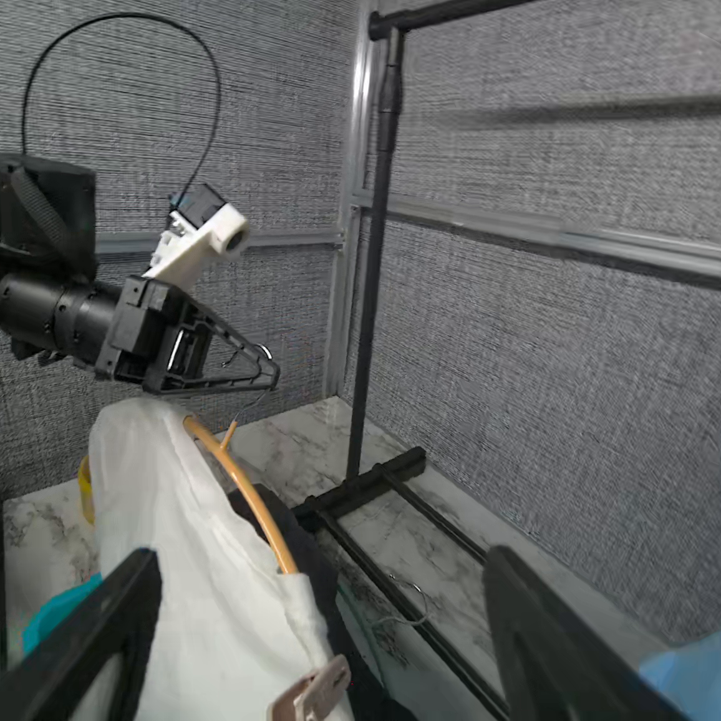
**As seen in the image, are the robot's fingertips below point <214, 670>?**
No

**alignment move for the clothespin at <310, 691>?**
0.3 inches left and 5.5 inches down

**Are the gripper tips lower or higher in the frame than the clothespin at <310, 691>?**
Higher

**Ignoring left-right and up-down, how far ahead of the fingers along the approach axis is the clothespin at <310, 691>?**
Approx. 1.7 inches

